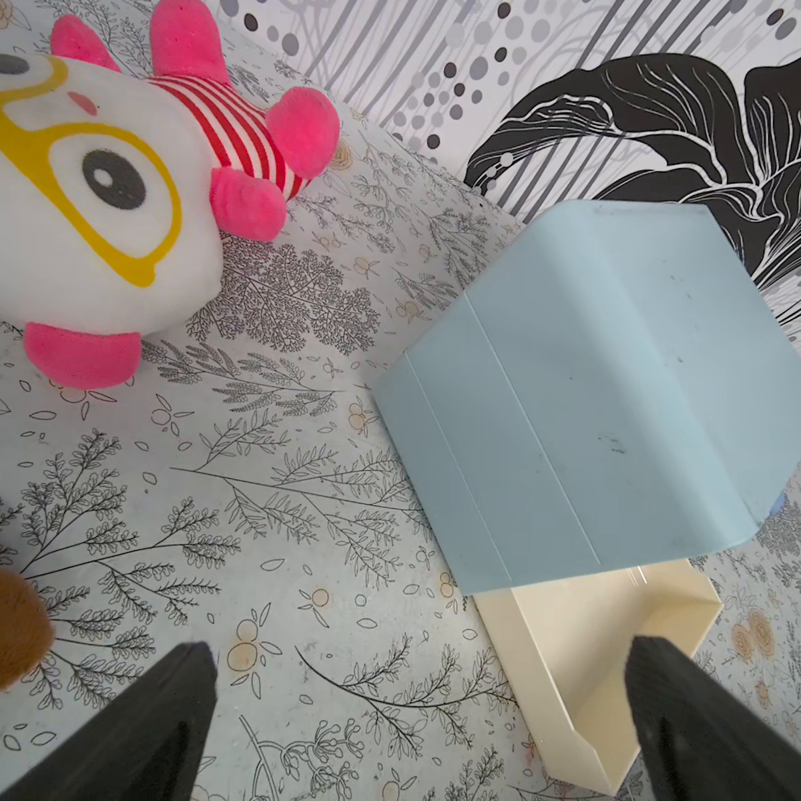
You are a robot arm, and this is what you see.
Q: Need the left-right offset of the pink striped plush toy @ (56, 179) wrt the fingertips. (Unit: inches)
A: 5.1 in left.
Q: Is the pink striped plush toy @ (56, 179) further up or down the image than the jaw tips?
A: Up.
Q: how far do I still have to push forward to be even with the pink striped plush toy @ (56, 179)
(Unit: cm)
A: ~11.8 cm.
